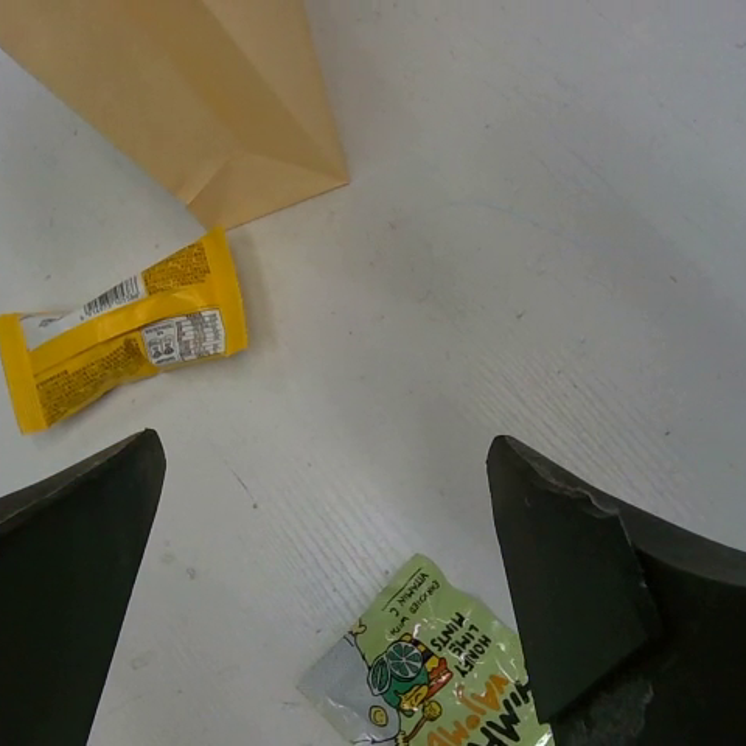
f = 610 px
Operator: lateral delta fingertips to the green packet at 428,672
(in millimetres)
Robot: 41 mm to the right
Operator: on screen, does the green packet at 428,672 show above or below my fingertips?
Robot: Below
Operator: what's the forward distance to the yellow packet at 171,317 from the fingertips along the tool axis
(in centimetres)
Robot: 13.4 cm
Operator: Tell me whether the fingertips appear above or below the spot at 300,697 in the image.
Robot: Above
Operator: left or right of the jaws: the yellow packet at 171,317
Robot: Left
